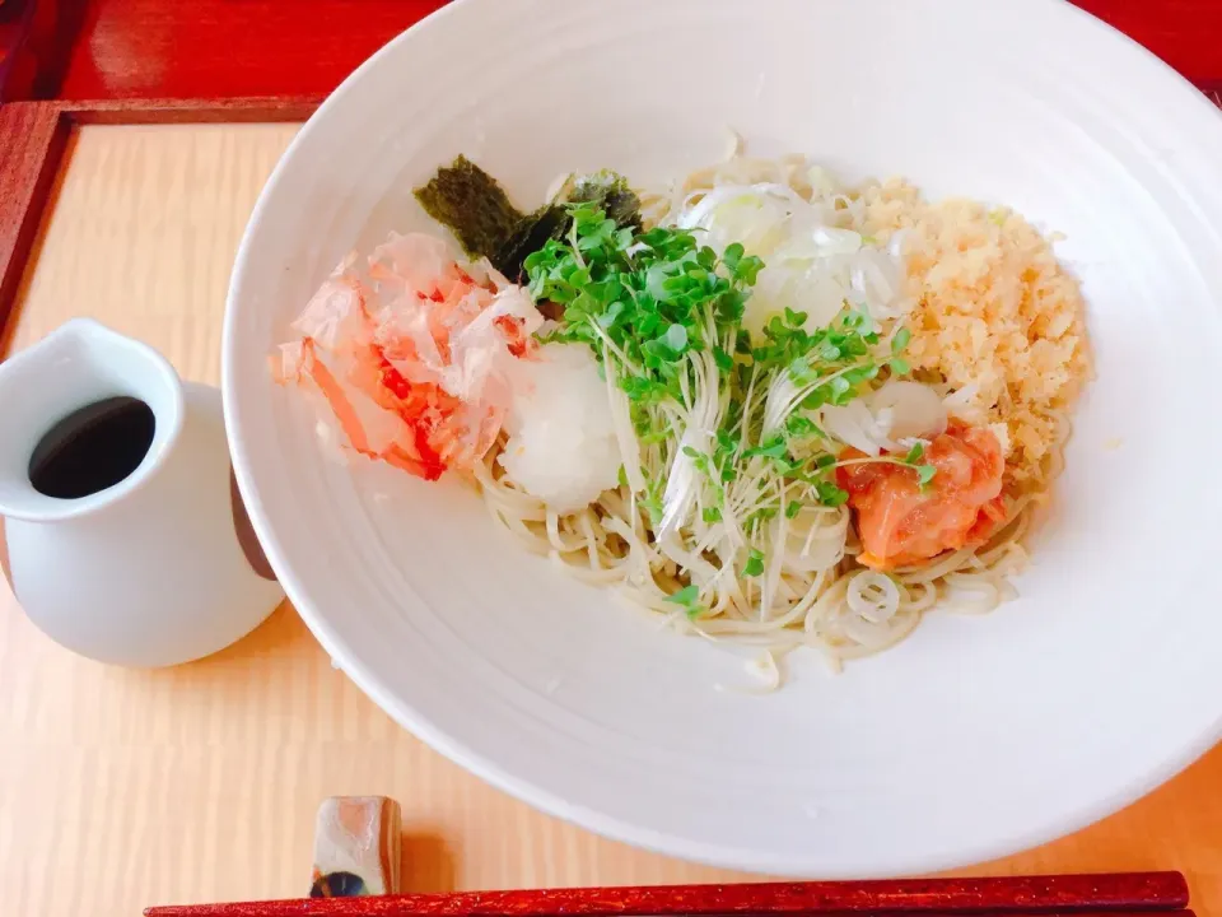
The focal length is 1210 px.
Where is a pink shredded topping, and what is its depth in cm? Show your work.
Pixel: (413, 353)
Edge pixels: (283, 345), (527, 355)
Size in pixels = √((527 − 283)² + (355 − 345)²) = 244 px
Actual size ≈ 5.7 cm
Distance = focal length × actual size / size in pixels = 1210 × 5.7 / 244 = 28.3 cm
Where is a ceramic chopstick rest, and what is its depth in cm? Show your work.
Pixel: (357, 847)
Edge pixels: (341, 897), (371, 796)
Size in pixels = √((371 − 341)² + (897 − 796)²) = 105 px
Actual size ≈ 2.4 cm
Distance = focal length × actual size / size in pixels = 1210 × 2.4 / 105 = 27.7 cm
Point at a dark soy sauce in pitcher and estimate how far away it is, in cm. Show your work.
Pixel: (92, 448)
Edge pixels: (33, 484), (152, 412)
Size in pixels = √((152 − 33)² + (484 − 412)²) = 139 px
Actual size ≈ 3.3 cm
Distance = focal length × actual size / size in pixels = 1210 × 3.3 / 139 = 28.7 cm
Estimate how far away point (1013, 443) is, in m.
0.30
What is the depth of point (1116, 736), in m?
0.25
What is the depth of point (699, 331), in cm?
27.8
